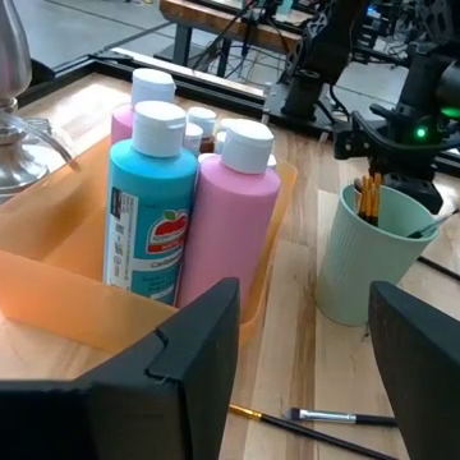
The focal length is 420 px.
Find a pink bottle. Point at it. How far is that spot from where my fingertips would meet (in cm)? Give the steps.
Where the fingertips would meet: pixel (306, 306), depth: about 11.0 cm
Pink bottle: pixel (238, 183), depth: about 24.4 cm
Forward = object depth - fingertip depth = 24.4 - 11.0 = 13.4 cm
Right of the fingertips: about -2.8 cm
Down from the fingertips: about -4.9 cm
Straight-line distance = sqrt(forward^2 + right^2 + down^2) = sqrt(13.4^2 + (-2.8)^2 + (-4.9)^2) = 14.5 cm
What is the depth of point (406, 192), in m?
0.388
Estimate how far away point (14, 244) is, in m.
0.300
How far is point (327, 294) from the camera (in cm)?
36.6
